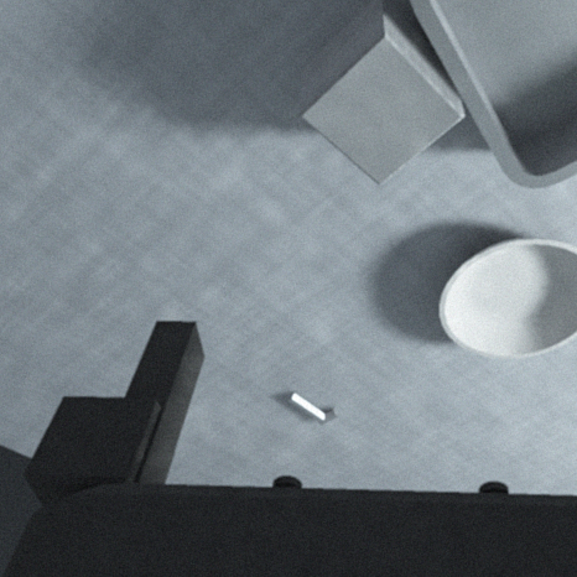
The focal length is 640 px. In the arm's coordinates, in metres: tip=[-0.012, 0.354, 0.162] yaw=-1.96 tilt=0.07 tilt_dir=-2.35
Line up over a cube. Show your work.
Cube: at (379, 92)
Going straight down, the gripper lands at: (378, 126)
Error right in the image ~ 0.001 m
Error up in the image ~ 0.013 m
Image right, in the arm's axes = (cos(yaw), sin(yaw)) = (cos(-1.96), sin(-1.96)) = (-0.379, -0.925)
Image up, in the arm's axes = (-sin(yaw), cos(yaw)) = (0.925, -0.379)
Move = error right * image right + error up * image up = 0.001 * (-0.379, -0.925) + 0.013 * (0.925, -0.379) = (0.012, -0.006) m
Goal = tip + move = (-0.012, 0.354) + (0.012, -0.006) = (0.000, 0.348) m
Length of the move = sqrt(0.012**2 + (-0.006)**2) = 0.013 m
Lined up to begin with (within 0.02 m)? 0.013 < 0.02, so yes
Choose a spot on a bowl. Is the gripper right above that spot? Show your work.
Bowl: at (521, 297)
Going straight down, the gripper lands at: (378, 126)
Error right in the image ~ 0.079 m
Error up in the image ~ -0.126 m
Image right, in the arm's axes = (cos(yaw), sin(yaw)) = (cos(-1.96), sin(-1.96)) = (-0.379, -0.925)
Image up, in the arm's axes = (-sin(yaw), cos(yaw)) = (0.925, -0.379)
Move = error right * image right + error up * image up = 0.079 * (-0.379, -0.925) + (-0.126) * (0.925, -0.379) = (-0.146, -0.025) m
Goal = tip + move = (-0.012, 0.354) + (-0.146, -0.025) = (-0.158, 0.329) m
Length of the move = sqrt((-0.146)**2 + (-0.025)**2) = 0.148 m
Lined up (within 0.02 m)? 0.148 >= 0.02, so no
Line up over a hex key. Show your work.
Hex key: at (312, 409)
Going straight down, the gripper lands at: (378, 126)
Error right in the image ~ -0.042 m
Error up in the image ~ -0.218 m
Image right, in the arm's axes = (cos(yaw), sin(yaw)) = (cos(-1.96), sin(-1.96)) = (-0.379, -0.925)
Image up, in the arm's axes = (-sin(yaw), cos(yaw)) = (0.925, -0.379)
Move = error right * image right + error up * image up = -0.042 * (-0.379, -0.925) + (-0.218) * (0.925, -0.379) = (-0.186, 0.121) m
Goal = tip + move = (-0.012, 0.354) + (-0.186, 0.121) = (-0.198, 0.475) m
Length of the move = sqrt((-0.186)**2 + 0.121**2) = 0.222 m
Lined up to begin with (within 0.02 m)? 0.222 >= 0.02, so no
